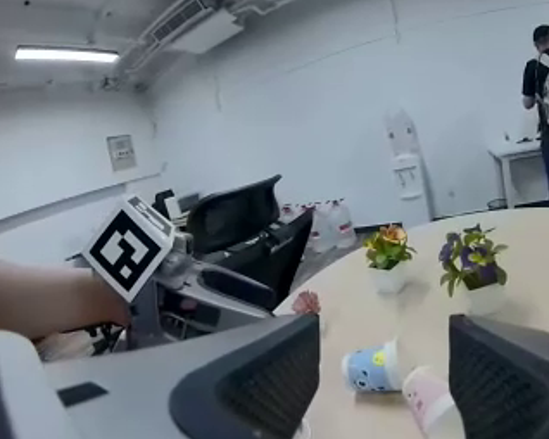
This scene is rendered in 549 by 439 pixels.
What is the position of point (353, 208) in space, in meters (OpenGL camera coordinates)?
(0.871, 0.120, -2.883)

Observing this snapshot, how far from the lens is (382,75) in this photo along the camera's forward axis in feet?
7.438

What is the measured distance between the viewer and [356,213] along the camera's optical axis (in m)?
2.879

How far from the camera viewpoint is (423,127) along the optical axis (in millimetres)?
2172

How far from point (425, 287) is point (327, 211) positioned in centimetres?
246.8

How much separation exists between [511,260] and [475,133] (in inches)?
87.14

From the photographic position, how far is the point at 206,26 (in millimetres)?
2763

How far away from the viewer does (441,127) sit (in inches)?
81.49

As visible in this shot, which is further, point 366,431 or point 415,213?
point 415,213

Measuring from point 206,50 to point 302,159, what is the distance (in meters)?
2.146

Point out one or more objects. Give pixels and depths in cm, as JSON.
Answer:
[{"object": "blue cup", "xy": [373, 369], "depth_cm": 30.0}]

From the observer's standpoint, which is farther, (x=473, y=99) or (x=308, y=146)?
(x=308, y=146)

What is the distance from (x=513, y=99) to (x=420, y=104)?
3.110ft

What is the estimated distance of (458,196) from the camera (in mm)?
2161

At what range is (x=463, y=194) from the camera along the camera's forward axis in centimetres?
212.3

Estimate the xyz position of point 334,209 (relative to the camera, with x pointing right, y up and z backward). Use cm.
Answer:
(64.6, 10.1, -287.8)

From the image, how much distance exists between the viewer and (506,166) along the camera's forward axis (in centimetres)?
145.5

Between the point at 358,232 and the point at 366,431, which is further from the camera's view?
the point at 358,232
